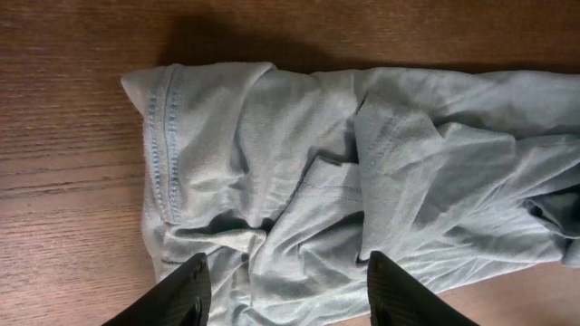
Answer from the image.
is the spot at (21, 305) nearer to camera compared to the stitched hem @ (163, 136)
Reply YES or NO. NO.
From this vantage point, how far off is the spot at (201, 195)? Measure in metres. It's roughly 0.137 metres from the lens.
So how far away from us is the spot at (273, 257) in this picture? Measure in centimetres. About 17.7 centimetres.
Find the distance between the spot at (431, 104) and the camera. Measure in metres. Close to 0.166 metres.
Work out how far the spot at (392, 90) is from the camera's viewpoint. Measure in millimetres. About 158 millimetres from the camera.
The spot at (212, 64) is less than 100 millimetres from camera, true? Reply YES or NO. NO.
